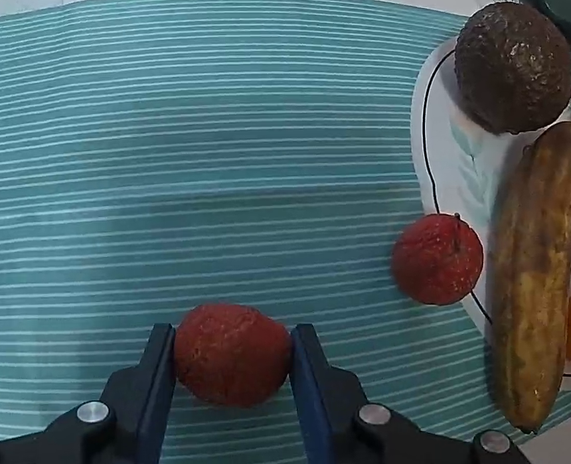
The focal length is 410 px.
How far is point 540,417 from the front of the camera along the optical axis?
11.7 centimetres

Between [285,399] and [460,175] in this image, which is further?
[460,175]

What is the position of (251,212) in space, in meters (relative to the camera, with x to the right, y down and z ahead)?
(-0.012, -0.007, 0.145)

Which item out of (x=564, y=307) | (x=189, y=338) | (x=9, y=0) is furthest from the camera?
(x=9, y=0)

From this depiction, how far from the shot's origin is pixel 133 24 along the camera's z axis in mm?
159

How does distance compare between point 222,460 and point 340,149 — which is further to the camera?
point 340,149

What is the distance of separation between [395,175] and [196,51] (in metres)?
0.099

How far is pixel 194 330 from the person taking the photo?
0.104m

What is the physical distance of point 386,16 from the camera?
0.192 metres

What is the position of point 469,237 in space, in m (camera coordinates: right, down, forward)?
(0.064, 0.002, 0.131)

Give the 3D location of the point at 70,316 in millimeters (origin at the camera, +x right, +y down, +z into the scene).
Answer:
(-71, 29, 121)

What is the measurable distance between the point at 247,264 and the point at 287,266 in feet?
0.046

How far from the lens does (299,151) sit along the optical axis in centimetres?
15.6

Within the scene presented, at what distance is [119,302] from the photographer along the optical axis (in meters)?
0.127

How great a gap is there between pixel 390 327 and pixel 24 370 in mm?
130

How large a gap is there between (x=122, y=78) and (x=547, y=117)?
7.29 inches

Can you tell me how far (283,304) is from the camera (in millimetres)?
138

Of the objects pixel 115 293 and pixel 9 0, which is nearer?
pixel 115 293

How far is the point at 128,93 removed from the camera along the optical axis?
0.487ft

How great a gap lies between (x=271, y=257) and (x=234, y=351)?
0.048 m

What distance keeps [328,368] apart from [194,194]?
8.0 centimetres

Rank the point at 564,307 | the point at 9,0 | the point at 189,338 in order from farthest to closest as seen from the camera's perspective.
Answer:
1. the point at 9,0
2. the point at 564,307
3. the point at 189,338

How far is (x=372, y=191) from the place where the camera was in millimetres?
158
